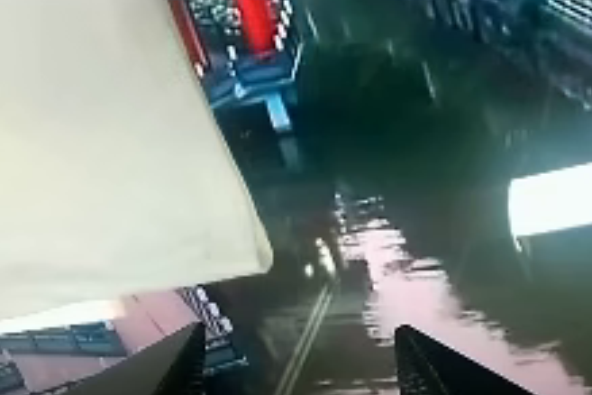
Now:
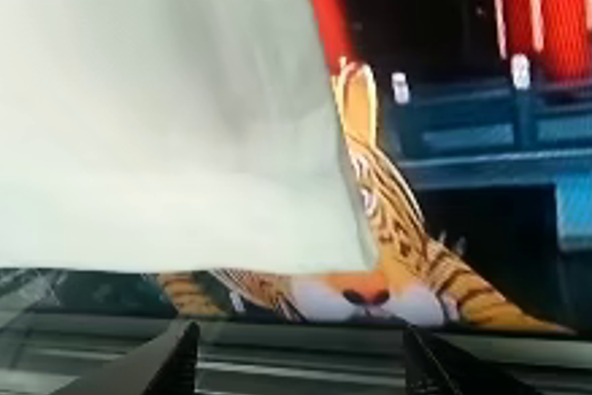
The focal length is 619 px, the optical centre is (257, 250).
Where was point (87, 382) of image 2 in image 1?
on the gripper
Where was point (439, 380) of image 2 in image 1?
on the gripper
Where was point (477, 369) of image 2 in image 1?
on the gripper
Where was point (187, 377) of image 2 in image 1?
on the gripper
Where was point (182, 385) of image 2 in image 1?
on the gripper
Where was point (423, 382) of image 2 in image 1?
on the gripper
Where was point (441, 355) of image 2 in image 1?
on the gripper
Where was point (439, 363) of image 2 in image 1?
on the gripper
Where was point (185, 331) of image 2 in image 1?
on the gripper
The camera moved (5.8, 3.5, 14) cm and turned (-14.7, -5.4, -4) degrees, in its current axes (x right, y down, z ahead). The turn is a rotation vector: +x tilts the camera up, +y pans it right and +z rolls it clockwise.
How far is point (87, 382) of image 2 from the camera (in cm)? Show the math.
Match in image 1: it moves with the camera, so can't triangulate
Depth by eye ≈ 12.2 cm
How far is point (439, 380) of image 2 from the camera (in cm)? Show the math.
Match in image 1: it moves with the camera, so can't triangulate
Depth by eye ≈ 13.8 cm
